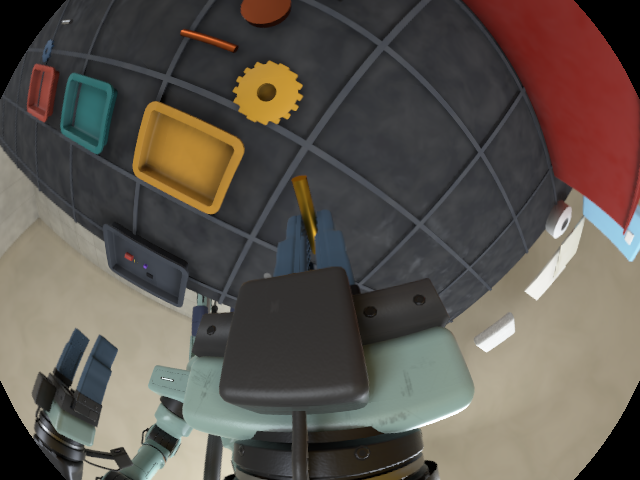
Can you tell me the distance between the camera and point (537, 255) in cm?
101.0

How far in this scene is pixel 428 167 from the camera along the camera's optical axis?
0.246 m

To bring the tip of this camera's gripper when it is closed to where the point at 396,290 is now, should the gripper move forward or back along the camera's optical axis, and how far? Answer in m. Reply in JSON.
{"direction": "back", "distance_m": 0.087}

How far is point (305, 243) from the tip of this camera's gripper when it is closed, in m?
0.036

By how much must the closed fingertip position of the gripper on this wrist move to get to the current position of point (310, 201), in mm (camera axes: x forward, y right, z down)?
(-23, -1, -16)

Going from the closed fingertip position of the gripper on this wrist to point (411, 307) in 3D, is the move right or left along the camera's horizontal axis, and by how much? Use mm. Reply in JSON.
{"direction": "right", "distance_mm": 36}

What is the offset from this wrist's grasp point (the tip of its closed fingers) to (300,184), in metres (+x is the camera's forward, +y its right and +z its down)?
(-0.032, -0.007, -0.025)

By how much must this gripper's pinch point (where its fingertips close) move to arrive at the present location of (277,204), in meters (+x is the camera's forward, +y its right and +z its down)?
(0.110, -0.050, -0.037)

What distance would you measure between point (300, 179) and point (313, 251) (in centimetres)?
5.8

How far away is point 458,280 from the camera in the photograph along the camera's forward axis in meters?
0.395

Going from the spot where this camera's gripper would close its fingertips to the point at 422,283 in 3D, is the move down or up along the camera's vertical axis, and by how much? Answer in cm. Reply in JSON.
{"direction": "down", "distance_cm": 2.5}

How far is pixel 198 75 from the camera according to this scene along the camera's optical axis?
0.159 m

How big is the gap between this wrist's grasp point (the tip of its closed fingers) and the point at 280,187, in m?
0.115

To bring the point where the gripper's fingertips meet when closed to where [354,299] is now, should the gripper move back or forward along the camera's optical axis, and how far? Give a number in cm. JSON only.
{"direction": "back", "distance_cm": 8.6}

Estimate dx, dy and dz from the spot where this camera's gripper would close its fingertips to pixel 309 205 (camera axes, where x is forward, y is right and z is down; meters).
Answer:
(-0.022, -0.002, -0.014)

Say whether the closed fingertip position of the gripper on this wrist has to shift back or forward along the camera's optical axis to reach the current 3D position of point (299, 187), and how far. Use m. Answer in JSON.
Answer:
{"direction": "back", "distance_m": 0.031}

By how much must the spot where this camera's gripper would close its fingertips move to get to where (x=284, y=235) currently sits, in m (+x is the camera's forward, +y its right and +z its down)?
(0.139, -0.045, 0.002)

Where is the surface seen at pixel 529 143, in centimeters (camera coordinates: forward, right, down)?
(21.0, 37.1, -17.1)
